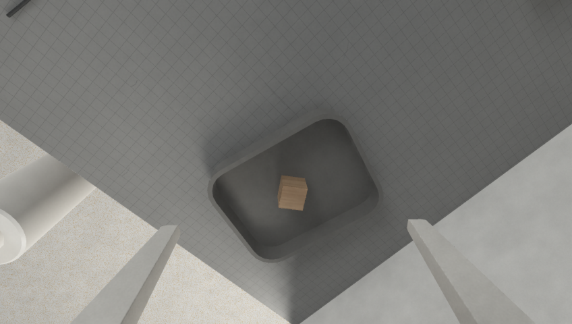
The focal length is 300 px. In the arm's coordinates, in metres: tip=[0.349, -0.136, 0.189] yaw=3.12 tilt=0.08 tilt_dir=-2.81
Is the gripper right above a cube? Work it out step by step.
Cube: at (292, 192)
Spot straight below the gripper: (274, 103)
Gap right in the picture ≈ 0.015 m
Gap up in the picture ≈ -0.097 m
Picture right, in the arm's axes = (cos(yaw), sin(yaw)) = (cos(3.12), sin(3.12)) = (-1.000, 0.022)
Picture up, in the arm's axes = (-sin(yaw), cos(yaw)) = (-0.022, -1.000)
Move = gap right · picture right + gap up · picture up = 0.015 · (-1.000, 0.022) + (-0.097) · (-0.022, -1.000) = (-0.013, 0.097) m
New position = tip + move = (0.349, -0.136) + (-0.013, 0.097) = (0.336, -0.039) m
Distance to move = √((-0.013)² + 0.097²) = 0.098 m
Lined up (within 0.02 m)? 0.098 ≥ 0.02, so no
